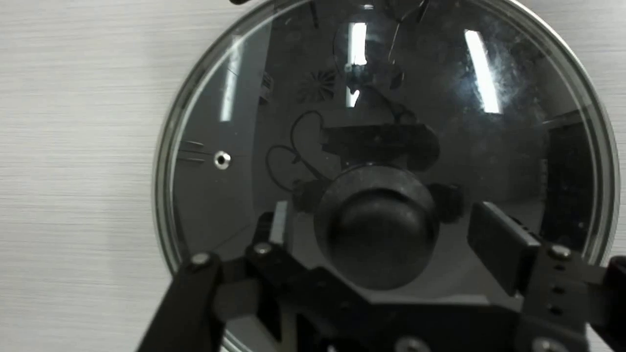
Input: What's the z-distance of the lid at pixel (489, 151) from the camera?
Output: 186 mm
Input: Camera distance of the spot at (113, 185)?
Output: 342 mm
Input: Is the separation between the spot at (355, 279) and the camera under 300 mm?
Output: yep
